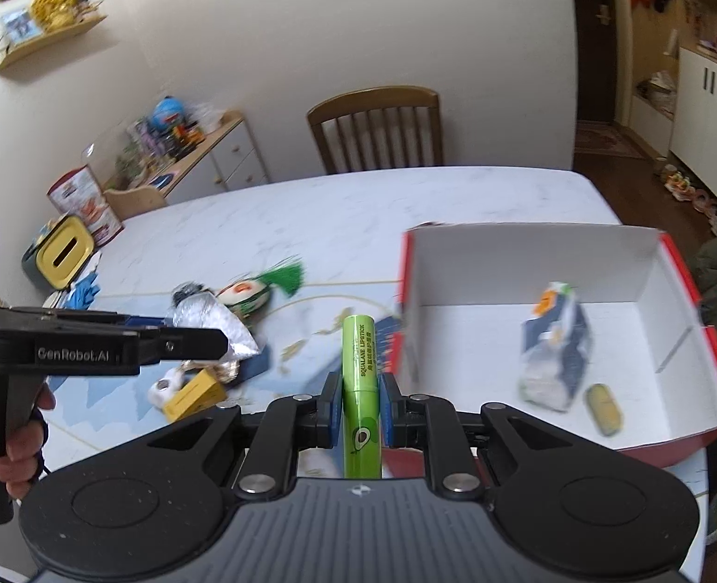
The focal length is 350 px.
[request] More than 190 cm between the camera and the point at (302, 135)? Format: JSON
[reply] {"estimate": false}
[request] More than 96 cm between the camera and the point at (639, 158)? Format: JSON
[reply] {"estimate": true}
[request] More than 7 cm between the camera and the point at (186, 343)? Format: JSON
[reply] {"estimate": true}
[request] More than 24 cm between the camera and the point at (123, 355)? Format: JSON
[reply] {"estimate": false}
